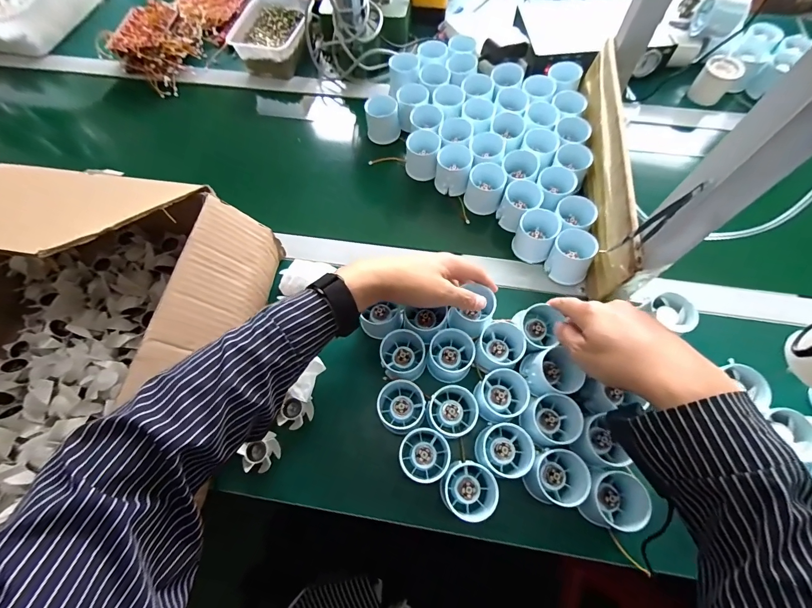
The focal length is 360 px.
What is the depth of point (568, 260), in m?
0.451
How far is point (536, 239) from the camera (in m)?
0.475
